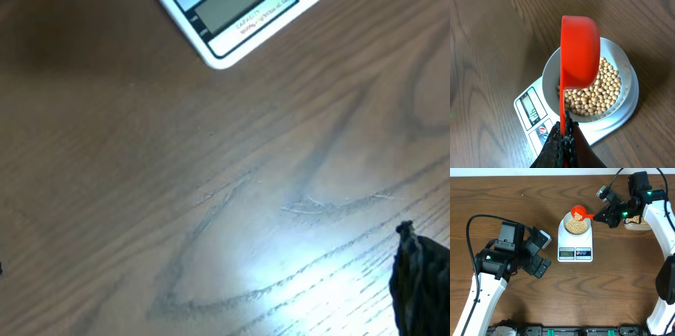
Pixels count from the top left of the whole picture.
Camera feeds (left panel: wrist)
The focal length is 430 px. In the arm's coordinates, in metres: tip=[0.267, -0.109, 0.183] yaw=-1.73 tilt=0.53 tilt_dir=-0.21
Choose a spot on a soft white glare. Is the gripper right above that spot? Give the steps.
Soft white glare: pixel (333, 281)
Going straight down, the gripper lands at: (186, 181)
Gap right in the picture ≈ 0.100 m
Gap up in the picture ≈ -0.066 m
Picture right, in the arm's axes = (cos(yaw), sin(yaw)) = (cos(-1.73), sin(-1.73)) = (-0.159, -0.987)
Picture up, in the arm's axes = (-sin(yaw), cos(yaw)) = (0.987, -0.159)
Move = gap right × picture right + gap up × picture up = 0.100 × (-0.159, -0.987) + (-0.066) × (0.987, -0.159) = (-0.081, -0.088) m
Goal = tip + move = (0.267, -0.109) + (-0.081, -0.088) = (0.186, -0.197) m
Distance to move = √((-0.081)² + (-0.088)²) = 0.120 m
Lined up (within 0.02 m)? 0.120 ≥ 0.02, so no
